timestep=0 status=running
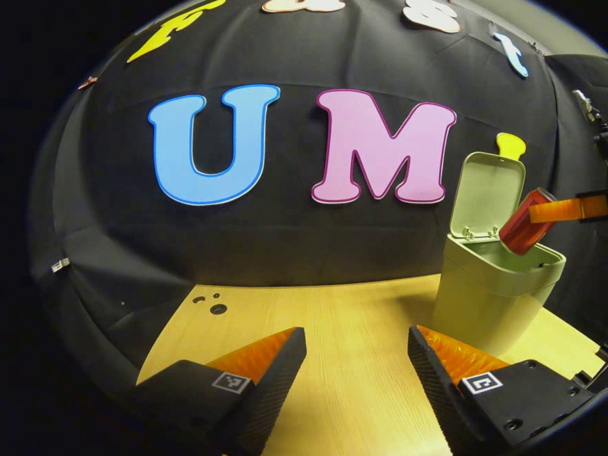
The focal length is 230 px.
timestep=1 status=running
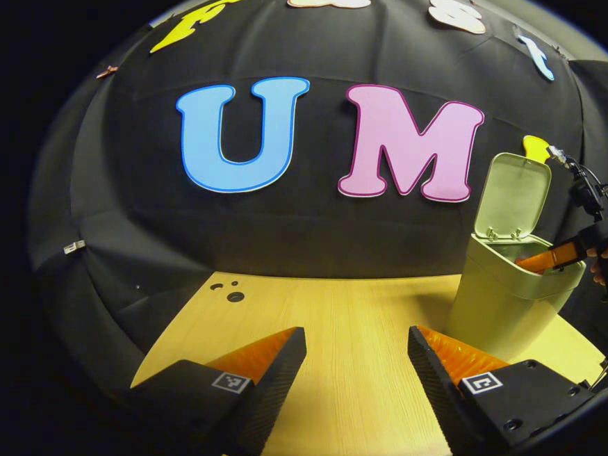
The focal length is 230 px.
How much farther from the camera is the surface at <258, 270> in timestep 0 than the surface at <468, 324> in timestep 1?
31.5 centimetres.

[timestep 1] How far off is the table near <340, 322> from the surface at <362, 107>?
56.6 centimetres.

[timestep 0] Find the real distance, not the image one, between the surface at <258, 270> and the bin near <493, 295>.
56.3 centimetres.

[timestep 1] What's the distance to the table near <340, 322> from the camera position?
48.9 centimetres.

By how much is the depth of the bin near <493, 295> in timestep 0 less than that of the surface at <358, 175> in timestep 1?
25.7 centimetres.

